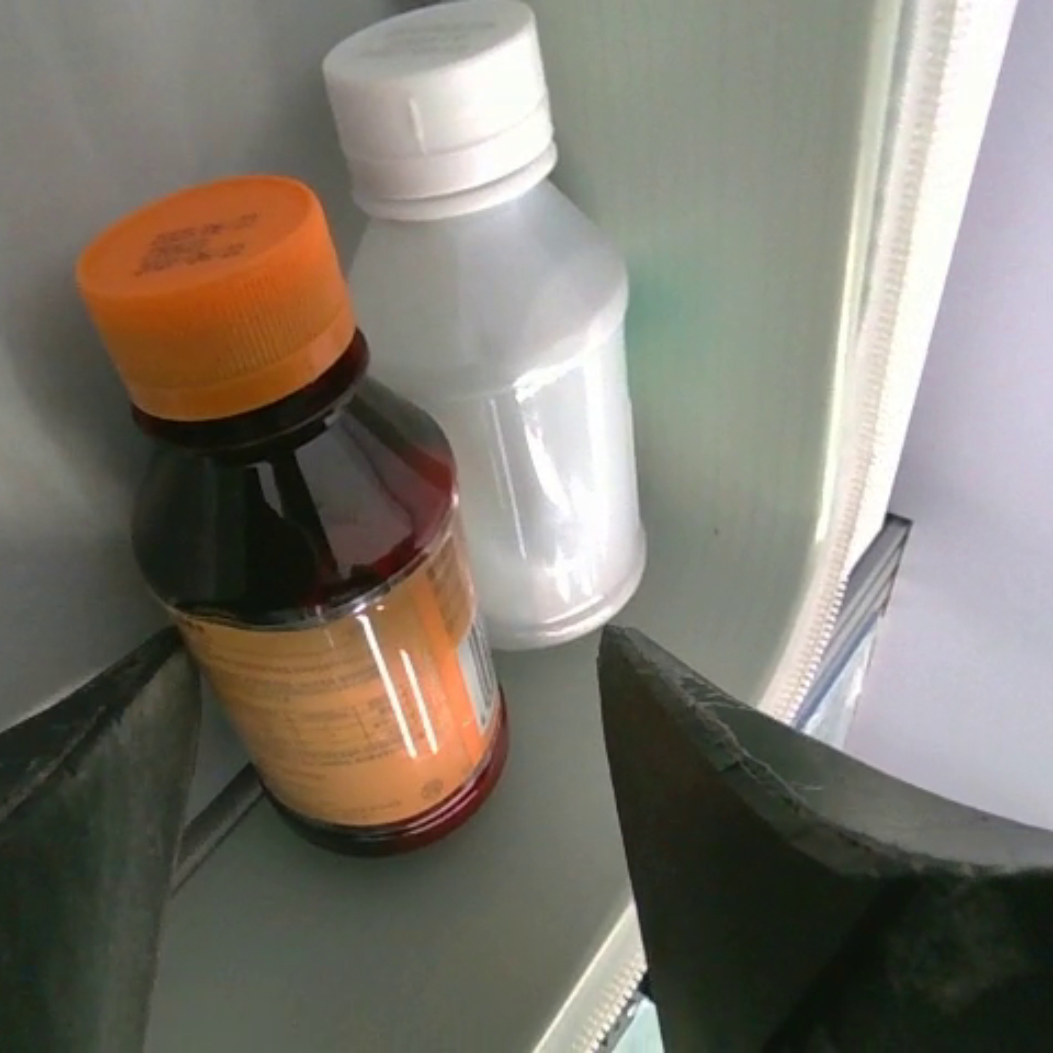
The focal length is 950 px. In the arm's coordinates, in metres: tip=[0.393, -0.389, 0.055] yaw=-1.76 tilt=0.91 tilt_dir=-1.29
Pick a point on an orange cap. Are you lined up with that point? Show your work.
Orange cap: pixel (209, 275)
Where the gripper would land if lowered straight down: (400, 644)
Error right in the picture: about -0.031 m
Error up in the picture: about 0.064 m
Picture right, in the arm's axes = (cos(yaw), sin(yaw)) = (cos(-1.76), sin(-1.76)) = (-0.188, -0.982)
Picture up, in the arm's axes = (-sin(yaw), cos(yaw)) = (0.982, -0.188)
Move = error right * picture right + error up * picture up = -0.031 * (-0.188, -0.982) + 0.064 * (0.982, -0.188) = (0.069, 0.018) m
Target = tip + move = (0.393, -0.389) + (0.069, 0.018) = (0.462, -0.371) m
Length of the move = sqrt(0.069^2 + 0.018^2) = 0.071 m
Lined up (within 0.02 m)? 0.071 >= 0.02, so no
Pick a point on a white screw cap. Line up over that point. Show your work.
White screw cap: pixel (435, 77)
Where the gripper would land if lowered straight down: (400, 644)
Error right in the picture: about 0.006 m
Error up in the picture: about 0.081 m
Picture right, in the arm's axes = (cos(yaw), sin(yaw)) = (cos(-1.76), sin(-1.76)) = (-0.188, -0.982)
Picture up, in the arm's axes = (-sin(yaw), cos(yaw)) = (0.982, -0.188)
Move = error right * picture right + error up * picture up = 0.006 * (-0.188, -0.982) + 0.081 * (0.982, -0.188) = (0.078, -0.021) m
Target = tip + move = (0.393, -0.389) + (0.078, -0.021) = (0.471, -0.410) m
Length of the move = sqrt(0.078^2 + (-0.021)^2) = 0.081 m
Lined up before the move (within 0.02 m)? 0.081 >= 0.02, so no
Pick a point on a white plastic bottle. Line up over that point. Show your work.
White plastic bottle: pixel (485, 273)
Where the gripper would land if lowered straight down: (400, 644)
Error right in the picture: about 0.013 m
Error up in the picture: about 0.056 m
Picture right, in the arm's axes = (cos(yaw), sin(yaw)) = (cos(-1.76), sin(-1.76)) = (-0.188, -0.982)
Picture up, in the arm's axes = (-sin(yaw), cos(yaw)) = (0.982, -0.188)
Move = error right * picture right + error up * picture up = 0.013 * (-0.188, -0.982) + 0.056 * (0.982, -0.188) = (0.053, -0.023) m
Target = tip + move = (0.393, -0.389) + (0.053, -0.023) = (0.446, -0.412) m
Length of the move = sqrt(0.053^2 + (-0.023)^2) = 0.058 m
Lined up before the move (within 0.02 m)? 0.058 >= 0.02, so no
